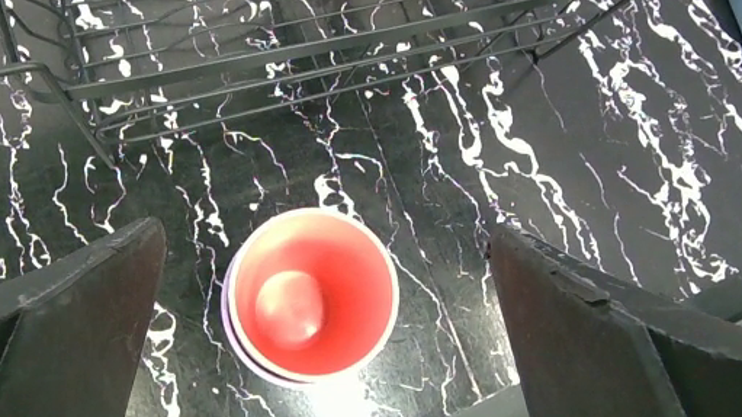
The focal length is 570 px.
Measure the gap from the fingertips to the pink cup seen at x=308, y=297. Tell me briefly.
Distance from the claw tips to the pink cup seen at x=308, y=297 is estimated at 0.220m.
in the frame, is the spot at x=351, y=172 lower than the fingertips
No.
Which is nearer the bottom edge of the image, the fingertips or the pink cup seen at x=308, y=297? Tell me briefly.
The pink cup seen at x=308, y=297 is nearer the bottom of the image than the fingertips.
